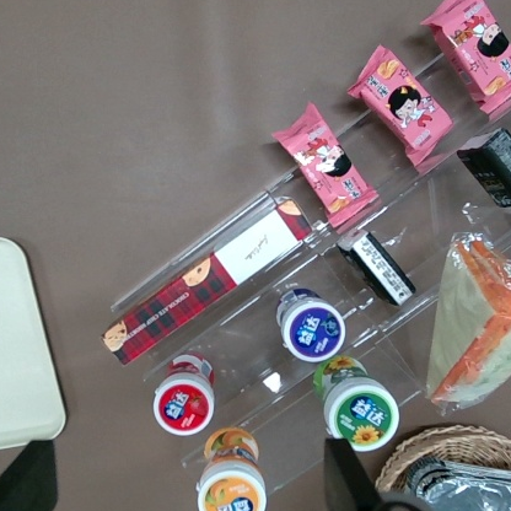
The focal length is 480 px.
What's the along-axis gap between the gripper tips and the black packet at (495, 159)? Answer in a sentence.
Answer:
The black packet at (495, 159) lies ahead of the gripper tips, along the gripper axis, by 28.6 cm.
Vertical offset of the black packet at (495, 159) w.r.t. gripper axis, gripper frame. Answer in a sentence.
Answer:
The TCP, moving up or down in the tool frame to center on the black packet at (495, 159), needs to go 12.8 cm up.
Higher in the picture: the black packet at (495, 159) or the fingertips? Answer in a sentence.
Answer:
The black packet at (495, 159) is higher in the picture.
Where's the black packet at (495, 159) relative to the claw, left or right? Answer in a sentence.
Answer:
From the hand's current position, the black packet at (495, 159) is to the right.
